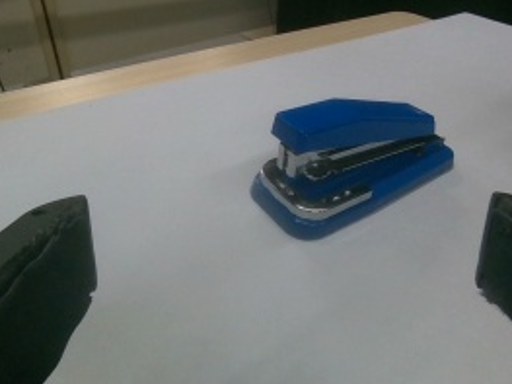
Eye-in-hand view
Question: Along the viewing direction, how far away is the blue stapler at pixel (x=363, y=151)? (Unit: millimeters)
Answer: 243 mm

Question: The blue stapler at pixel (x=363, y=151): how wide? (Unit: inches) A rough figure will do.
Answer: 3 in

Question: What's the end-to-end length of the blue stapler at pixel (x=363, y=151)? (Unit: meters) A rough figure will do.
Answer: 0.11 m

